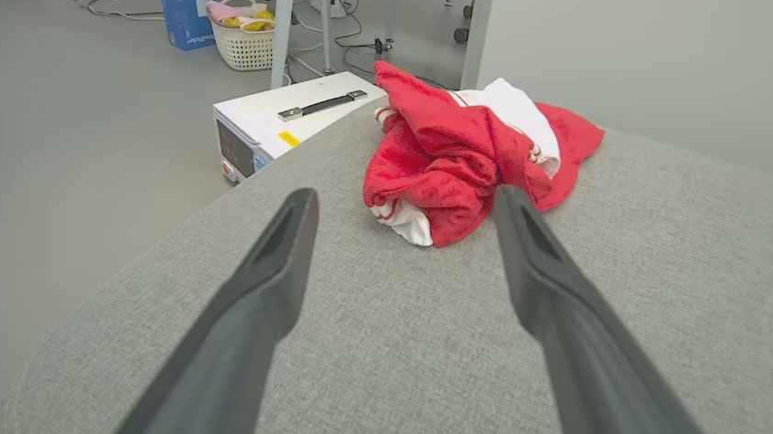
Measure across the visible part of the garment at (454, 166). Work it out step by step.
Actual span ≈ 14.4 cm
Endpoints: (378, 147), (566, 196)
Span in pixels = √((566 − 378)² + (196 − 147)²) = 194 px
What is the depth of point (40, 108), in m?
1.127
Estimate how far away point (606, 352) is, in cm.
6.3
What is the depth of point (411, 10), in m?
2.118
